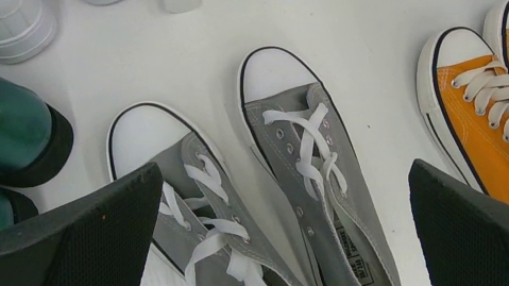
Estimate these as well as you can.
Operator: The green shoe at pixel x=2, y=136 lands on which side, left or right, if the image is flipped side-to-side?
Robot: Right
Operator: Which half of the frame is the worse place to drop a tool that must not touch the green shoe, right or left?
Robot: Left
